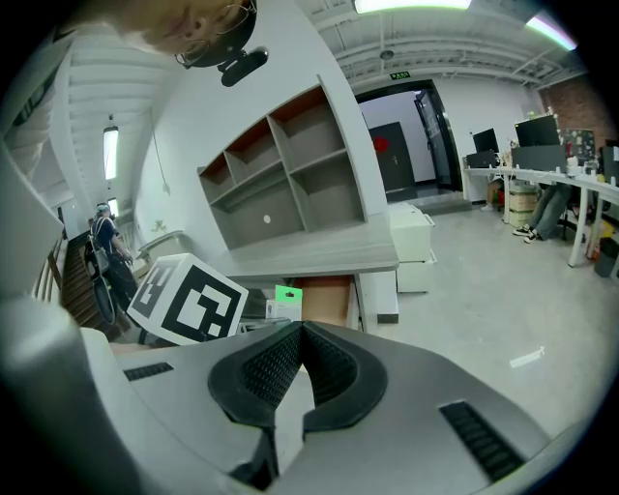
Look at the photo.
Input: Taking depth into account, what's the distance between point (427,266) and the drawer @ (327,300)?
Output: The real-world distance between point (427,266) and the drawer @ (327,300) is approximately 854mm.
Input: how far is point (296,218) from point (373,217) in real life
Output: In the real scene, point (373,217) and point (296,218) are separated by 386mm, point to point.
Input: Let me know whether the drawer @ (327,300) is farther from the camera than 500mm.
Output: No.
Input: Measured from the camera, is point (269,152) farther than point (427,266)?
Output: No.
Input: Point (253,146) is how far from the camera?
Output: As far as I can tell, point (253,146) is 661mm from the camera.
